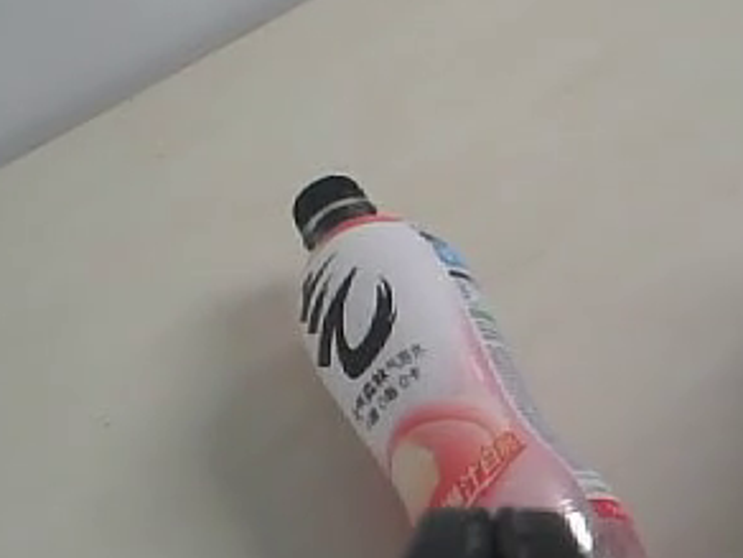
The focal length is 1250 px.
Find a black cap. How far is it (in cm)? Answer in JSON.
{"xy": [332, 202], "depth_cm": 49.7}
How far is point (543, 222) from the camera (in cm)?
54.5
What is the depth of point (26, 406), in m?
0.485
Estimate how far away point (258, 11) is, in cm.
64.1
